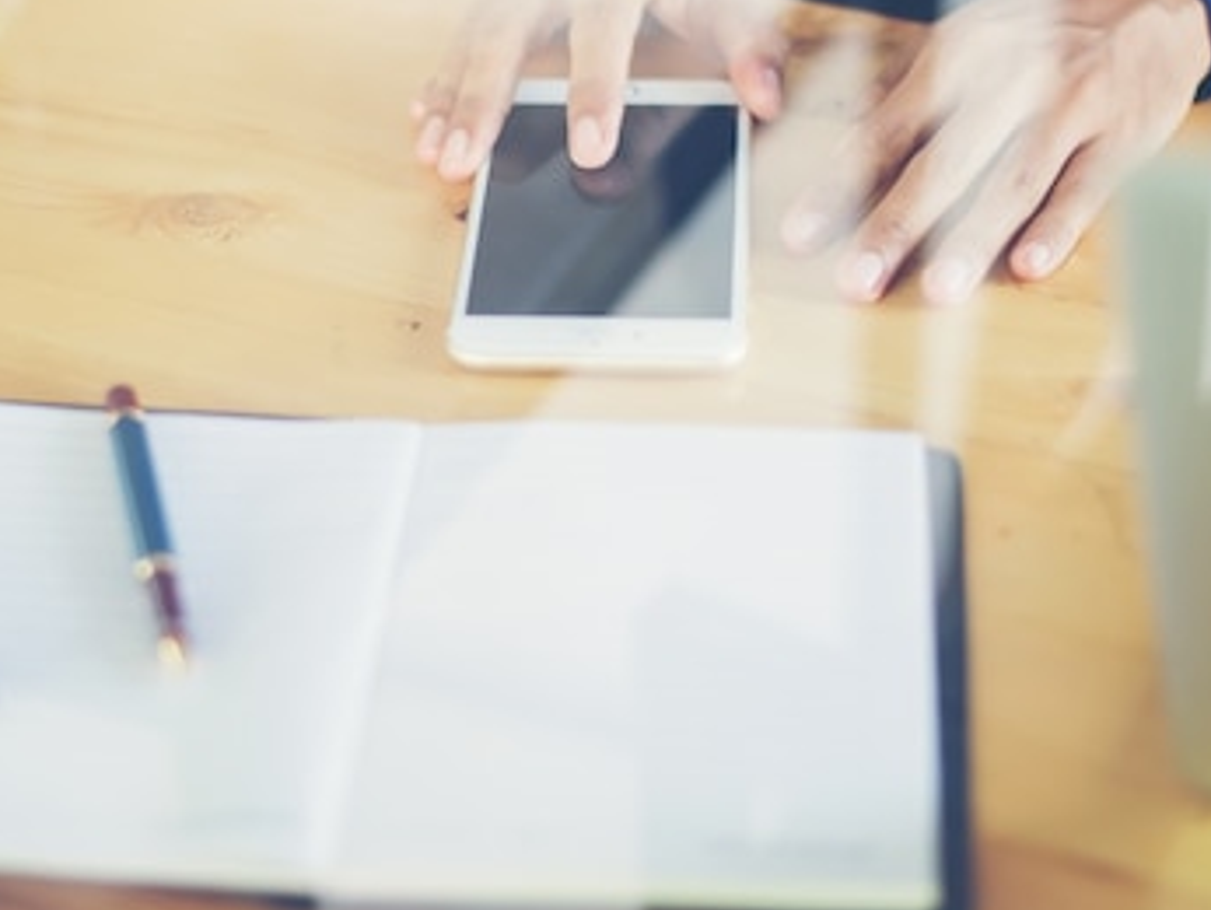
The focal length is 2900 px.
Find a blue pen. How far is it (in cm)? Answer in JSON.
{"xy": [148, 523], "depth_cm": 70.2}
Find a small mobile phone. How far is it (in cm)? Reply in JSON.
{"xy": [610, 236], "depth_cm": 80.7}
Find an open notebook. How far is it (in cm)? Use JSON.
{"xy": [386, 670], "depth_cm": 68.0}
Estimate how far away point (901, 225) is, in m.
0.802
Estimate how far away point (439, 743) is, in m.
0.661
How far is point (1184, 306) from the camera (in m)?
0.657
